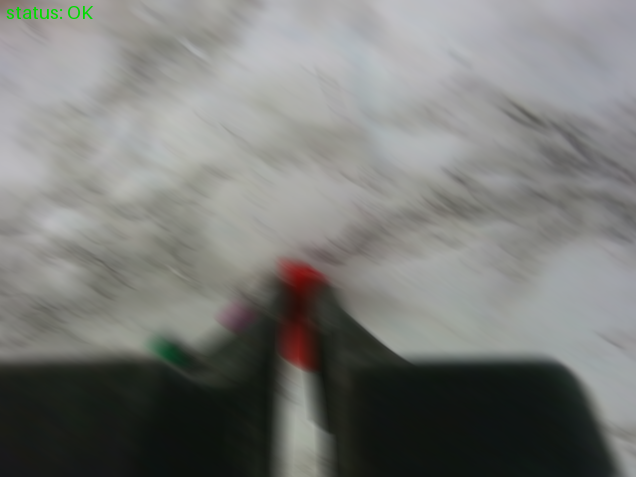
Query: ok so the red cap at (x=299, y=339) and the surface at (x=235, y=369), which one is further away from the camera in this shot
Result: The red cap at (x=299, y=339)
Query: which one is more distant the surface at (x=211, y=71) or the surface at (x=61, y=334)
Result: The surface at (x=61, y=334)
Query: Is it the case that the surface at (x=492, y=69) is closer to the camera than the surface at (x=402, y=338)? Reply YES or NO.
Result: YES
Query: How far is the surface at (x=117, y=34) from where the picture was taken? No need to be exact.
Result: 14 cm
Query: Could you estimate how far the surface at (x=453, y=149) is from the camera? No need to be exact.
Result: 14 cm
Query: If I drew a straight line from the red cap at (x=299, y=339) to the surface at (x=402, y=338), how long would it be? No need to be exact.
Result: 5 cm
